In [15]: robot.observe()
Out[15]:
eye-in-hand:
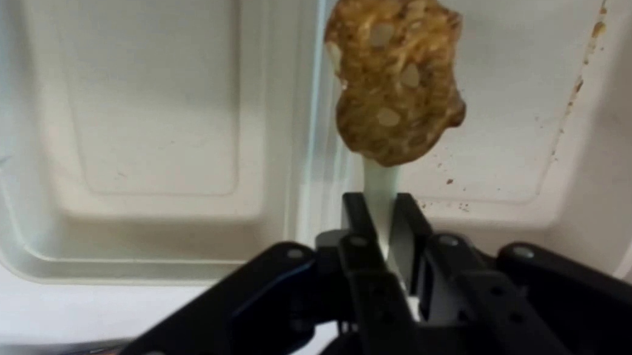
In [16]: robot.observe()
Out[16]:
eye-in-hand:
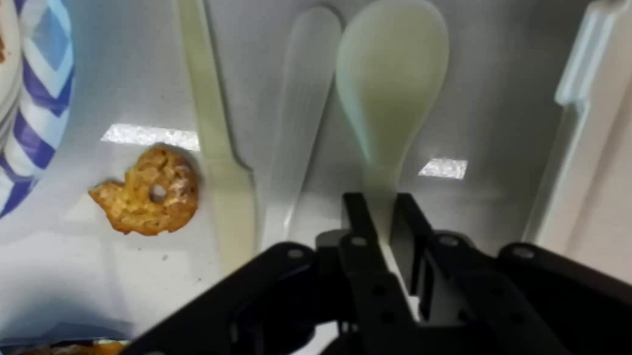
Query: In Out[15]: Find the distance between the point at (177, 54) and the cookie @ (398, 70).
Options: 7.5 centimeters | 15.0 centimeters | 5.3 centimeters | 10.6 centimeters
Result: 10.6 centimeters
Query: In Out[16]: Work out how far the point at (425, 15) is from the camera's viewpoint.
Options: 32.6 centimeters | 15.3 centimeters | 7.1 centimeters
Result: 15.3 centimeters
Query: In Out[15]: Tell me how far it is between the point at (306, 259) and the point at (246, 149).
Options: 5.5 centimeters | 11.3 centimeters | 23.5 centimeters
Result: 11.3 centimeters
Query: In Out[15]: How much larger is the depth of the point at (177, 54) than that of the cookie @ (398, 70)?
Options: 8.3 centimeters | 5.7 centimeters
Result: 5.7 centimeters
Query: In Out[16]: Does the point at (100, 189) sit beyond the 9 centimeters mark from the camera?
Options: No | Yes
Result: Yes
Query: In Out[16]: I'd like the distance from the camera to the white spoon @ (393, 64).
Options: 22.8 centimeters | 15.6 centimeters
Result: 15.6 centimeters
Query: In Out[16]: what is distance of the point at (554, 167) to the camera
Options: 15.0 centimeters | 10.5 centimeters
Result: 15.0 centimeters
